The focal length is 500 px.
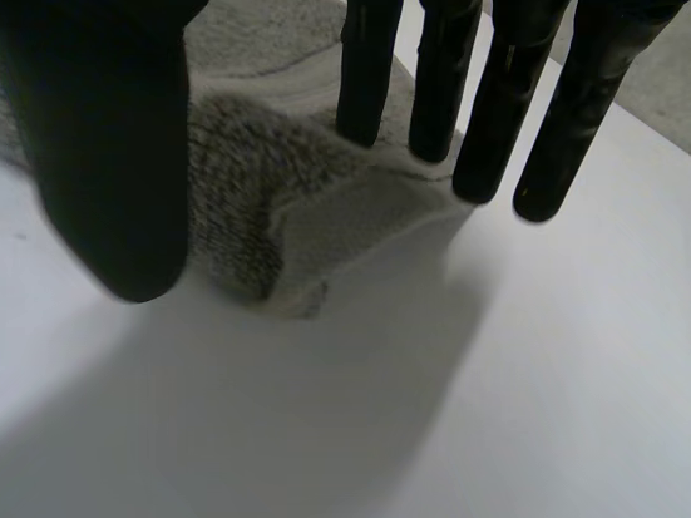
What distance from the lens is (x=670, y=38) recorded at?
51.8 centimetres

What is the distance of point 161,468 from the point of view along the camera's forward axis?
0.346 ft

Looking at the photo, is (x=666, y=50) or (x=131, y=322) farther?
(x=666, y=50)

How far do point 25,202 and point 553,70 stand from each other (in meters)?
0.547

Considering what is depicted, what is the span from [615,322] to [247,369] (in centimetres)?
17.3

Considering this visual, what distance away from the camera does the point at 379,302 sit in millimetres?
166

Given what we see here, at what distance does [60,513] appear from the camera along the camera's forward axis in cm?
9.4

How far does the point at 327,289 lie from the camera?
0.530ft

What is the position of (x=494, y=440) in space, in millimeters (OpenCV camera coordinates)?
(45, 54, 146)

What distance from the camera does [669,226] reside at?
34.1 centimetres

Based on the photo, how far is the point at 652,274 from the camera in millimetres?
272

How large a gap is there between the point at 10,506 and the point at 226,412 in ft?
0.143

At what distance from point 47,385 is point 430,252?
13.7 centimetres

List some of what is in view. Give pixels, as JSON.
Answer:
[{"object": "towel", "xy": [236, 178]}]

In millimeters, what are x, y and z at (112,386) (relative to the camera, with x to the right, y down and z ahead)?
(-53, 29, 113)

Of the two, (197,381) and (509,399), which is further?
(509,399)

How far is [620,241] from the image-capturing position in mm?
282

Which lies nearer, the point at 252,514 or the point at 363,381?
the point at 252,514
